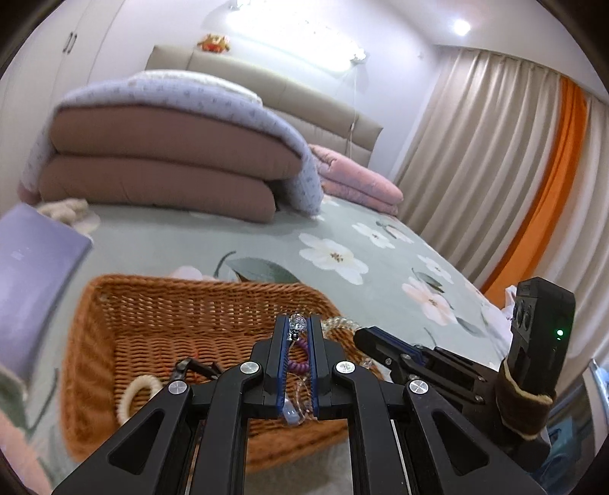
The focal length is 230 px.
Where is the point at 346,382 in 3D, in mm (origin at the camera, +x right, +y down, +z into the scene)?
(16, 42, 73)

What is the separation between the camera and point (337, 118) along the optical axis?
1.51m

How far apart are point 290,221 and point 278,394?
0.60m

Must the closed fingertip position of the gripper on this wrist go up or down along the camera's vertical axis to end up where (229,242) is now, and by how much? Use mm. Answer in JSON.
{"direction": "up", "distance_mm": 70}

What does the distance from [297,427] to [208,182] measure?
1.534 feet

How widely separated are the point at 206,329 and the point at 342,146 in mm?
1761

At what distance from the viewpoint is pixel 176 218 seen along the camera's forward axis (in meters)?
0.43

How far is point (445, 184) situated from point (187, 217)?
6.307ft

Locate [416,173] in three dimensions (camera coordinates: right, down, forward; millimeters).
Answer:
(1077, -802, 1881)

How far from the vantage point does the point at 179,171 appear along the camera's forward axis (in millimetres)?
415

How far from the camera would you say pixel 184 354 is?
0.20 m

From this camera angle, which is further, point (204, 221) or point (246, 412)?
point (204, 221)

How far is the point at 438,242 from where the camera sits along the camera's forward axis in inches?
65.05

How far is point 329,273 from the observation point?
0.49 meters

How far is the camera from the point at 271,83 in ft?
3.90

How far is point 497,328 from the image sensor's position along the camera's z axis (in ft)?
1.83

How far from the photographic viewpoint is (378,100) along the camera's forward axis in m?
1.65

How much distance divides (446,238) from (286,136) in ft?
5.34

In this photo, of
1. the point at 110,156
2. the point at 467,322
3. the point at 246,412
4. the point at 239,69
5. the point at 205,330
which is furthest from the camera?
the point at 239,69

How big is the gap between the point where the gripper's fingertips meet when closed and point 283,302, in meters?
0.16

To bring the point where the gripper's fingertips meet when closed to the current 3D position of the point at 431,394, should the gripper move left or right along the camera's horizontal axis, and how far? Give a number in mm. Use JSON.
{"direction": "right", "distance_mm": 44}

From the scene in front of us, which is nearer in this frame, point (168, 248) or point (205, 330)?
point (205, 330)

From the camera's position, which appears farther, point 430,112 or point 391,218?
point 430,112

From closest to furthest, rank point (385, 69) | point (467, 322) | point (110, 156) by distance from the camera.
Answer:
point (110, 156) < point (467, 322) < point (385, 69)

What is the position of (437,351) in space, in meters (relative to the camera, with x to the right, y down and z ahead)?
(0.128, 0.085, 0.181)

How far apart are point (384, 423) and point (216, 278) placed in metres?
0.32

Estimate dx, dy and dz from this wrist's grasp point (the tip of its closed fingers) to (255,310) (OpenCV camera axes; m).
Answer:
(-0.052, 0.024, 0.139)
